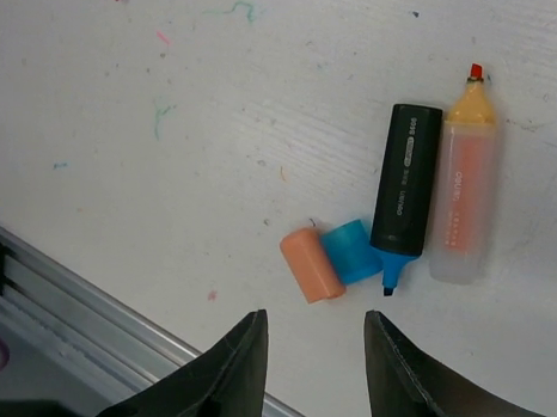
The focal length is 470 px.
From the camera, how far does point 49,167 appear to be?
0.377 meters

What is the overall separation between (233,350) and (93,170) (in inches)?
11.04

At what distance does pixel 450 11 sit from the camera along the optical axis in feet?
0.695

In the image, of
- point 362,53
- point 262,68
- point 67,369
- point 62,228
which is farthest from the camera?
point 67,369

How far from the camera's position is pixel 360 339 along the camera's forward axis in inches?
10.60

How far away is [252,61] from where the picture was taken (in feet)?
0.883

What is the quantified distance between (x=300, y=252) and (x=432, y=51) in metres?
0.122

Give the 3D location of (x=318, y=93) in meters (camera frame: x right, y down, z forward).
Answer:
(0.022, -0.061, 0.253)

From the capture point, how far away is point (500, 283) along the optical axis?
0.732 feet

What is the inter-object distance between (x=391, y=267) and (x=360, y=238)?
0.91 inches

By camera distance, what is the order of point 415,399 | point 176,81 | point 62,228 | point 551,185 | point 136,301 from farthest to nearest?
point 62,228, point 136,301, point 176,81, point 551,185, point 415,399

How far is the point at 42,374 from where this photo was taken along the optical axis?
1.430 ft

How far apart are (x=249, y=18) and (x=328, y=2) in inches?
1.89

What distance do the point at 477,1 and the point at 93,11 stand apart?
0.243 metres

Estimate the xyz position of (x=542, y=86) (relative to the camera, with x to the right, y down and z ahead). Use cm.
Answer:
(11.6, -5.4, 19.8)

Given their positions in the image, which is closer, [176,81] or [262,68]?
[262,68]

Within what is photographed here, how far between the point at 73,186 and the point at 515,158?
307 millimetres

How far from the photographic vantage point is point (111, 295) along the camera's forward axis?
1.221ft

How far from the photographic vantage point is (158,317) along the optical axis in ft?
1.148

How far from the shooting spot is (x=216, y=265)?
312mm

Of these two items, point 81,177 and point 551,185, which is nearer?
point 551,185

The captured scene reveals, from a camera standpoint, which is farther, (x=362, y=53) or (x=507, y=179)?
(x=362, y=53)

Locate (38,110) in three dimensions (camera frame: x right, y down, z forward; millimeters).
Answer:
(-180, -74, 370)
